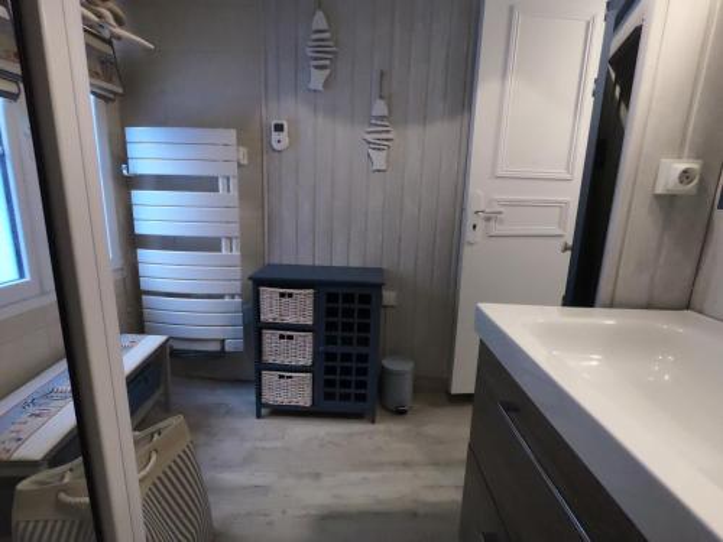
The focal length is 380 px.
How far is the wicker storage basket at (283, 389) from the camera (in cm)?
204.3
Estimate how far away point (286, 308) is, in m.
1.95
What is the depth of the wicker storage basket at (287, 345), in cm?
200.3
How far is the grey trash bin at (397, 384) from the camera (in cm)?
214.8
